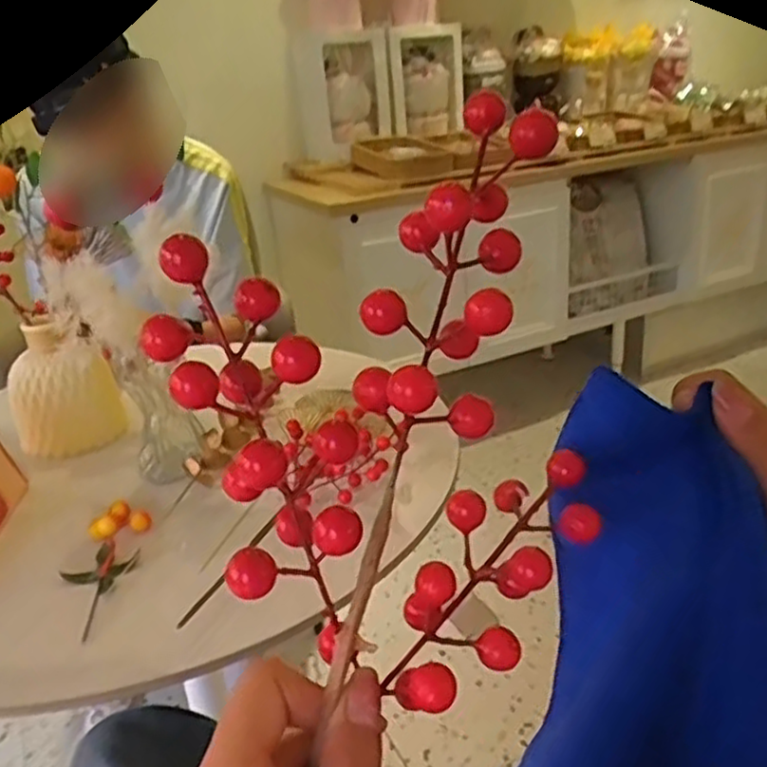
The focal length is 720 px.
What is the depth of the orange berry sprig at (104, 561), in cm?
60.1
